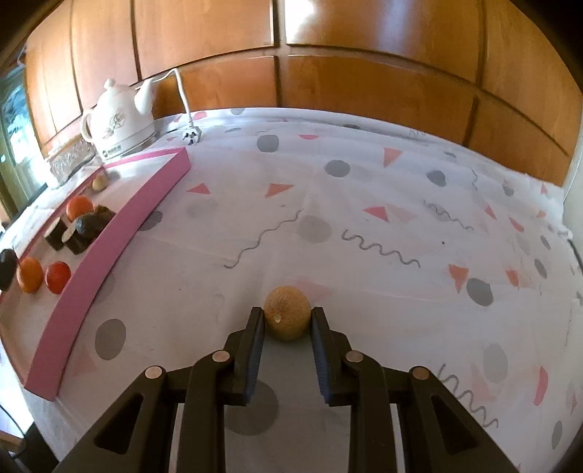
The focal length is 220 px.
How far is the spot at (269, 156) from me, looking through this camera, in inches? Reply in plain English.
Depth: 10.5 in.
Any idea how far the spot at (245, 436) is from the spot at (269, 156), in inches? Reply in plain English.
Straight line: 11.1 in.
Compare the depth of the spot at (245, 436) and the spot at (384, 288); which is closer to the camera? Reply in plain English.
Should be the spot at (245, 436).
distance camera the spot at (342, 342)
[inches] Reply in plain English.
3.5 in from the camera.
